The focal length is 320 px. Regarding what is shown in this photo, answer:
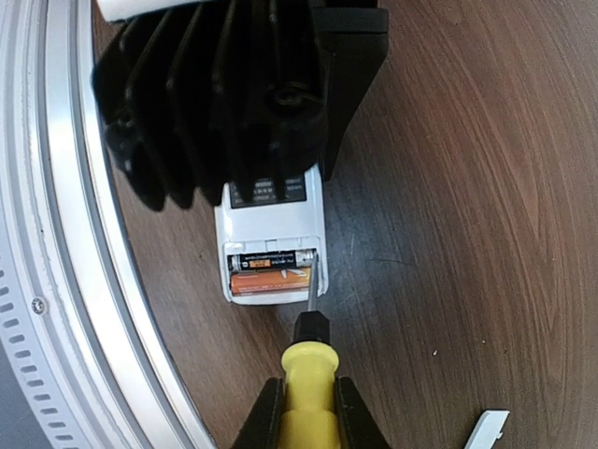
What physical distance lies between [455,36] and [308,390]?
255mm

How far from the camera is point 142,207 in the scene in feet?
0.54

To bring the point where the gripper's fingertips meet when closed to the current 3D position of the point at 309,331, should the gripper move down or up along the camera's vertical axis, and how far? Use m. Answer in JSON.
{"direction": "up", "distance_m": 0.017}

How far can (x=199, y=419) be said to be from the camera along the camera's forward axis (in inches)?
6.37

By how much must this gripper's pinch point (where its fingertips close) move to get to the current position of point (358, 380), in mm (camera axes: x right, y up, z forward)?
(32, -42, 85)

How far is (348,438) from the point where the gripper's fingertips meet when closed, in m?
0.04

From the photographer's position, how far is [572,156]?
0.21m

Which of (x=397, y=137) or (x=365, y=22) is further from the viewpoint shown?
(x=397, y=137)

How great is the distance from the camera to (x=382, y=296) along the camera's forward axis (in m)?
0.18

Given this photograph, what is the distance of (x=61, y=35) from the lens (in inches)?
6.13

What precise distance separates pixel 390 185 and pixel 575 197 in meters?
0.20

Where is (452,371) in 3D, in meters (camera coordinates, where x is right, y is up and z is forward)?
(0.103, -0.103, 0.187)

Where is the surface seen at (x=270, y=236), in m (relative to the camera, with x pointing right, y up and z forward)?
(-0.016, -0.006, 0.152)

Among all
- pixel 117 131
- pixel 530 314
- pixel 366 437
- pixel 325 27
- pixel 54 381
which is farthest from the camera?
pixel 530 314

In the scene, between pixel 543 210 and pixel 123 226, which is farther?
pixel 543 210

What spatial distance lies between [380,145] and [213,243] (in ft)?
0.37

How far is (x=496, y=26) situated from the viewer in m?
0.21

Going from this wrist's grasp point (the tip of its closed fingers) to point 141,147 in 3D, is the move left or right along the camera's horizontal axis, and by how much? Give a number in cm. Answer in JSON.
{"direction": "left", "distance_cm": 2.2}

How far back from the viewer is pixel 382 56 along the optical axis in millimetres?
101

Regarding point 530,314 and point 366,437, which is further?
point 530,314

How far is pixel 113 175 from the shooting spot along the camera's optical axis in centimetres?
16.2

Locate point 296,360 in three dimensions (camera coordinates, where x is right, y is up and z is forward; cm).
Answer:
(-0.2, -4.3, 9.3)

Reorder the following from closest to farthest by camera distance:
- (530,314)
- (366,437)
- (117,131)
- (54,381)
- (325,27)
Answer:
(117,131) < (366,437) < (325,27) < (54,381) < (530,314)

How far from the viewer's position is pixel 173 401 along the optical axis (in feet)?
0.53

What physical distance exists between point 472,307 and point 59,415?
296 millimetres

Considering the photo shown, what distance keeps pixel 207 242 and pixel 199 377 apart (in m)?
0.08

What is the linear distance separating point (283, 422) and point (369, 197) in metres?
0.14
